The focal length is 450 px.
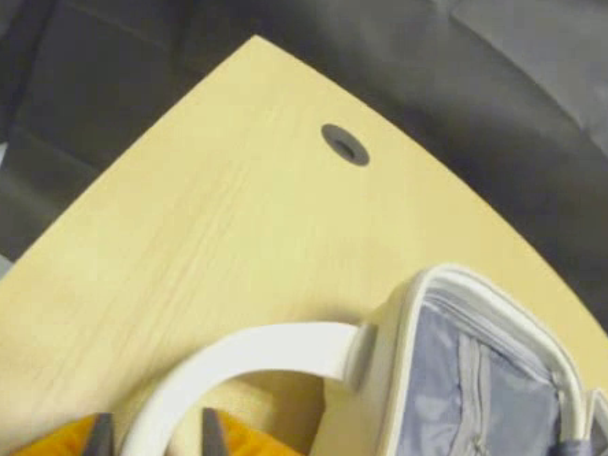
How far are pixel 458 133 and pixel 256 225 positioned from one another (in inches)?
24.69

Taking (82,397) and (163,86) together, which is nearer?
(82,397)

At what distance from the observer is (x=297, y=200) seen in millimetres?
353

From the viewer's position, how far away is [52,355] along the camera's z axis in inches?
6.32

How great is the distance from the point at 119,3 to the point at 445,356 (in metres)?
0.909

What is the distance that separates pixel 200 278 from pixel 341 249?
0.447 ft

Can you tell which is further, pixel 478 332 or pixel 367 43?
pixel 367 43

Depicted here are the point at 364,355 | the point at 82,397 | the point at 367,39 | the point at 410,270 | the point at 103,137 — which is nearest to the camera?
the point at 82,397

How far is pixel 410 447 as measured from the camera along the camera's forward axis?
7.54 inches

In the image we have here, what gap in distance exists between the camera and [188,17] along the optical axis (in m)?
0.752

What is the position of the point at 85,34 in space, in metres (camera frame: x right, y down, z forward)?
(-0.445, -0.496, 0.792)

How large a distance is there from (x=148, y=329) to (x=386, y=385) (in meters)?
0.118

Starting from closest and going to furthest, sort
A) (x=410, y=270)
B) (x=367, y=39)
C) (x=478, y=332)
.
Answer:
(x=478, y=332) < (x=410, y=270) < (x=367, y=39)

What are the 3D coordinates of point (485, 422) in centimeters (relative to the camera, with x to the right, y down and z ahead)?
(12.7, 13.4, 24.0)

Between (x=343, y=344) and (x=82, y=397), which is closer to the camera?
(x=82, y=397)

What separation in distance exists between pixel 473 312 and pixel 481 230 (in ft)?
1.117

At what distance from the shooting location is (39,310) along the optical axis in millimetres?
169

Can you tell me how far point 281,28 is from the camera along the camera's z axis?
0.744m

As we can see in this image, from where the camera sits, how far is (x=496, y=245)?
23.09 inches

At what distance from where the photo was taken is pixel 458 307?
0.269 meters

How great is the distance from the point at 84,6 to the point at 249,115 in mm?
684

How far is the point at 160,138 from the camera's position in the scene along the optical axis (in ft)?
0.989

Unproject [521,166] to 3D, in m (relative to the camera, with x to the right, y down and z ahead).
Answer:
(0.446, -0.134, 0.796)
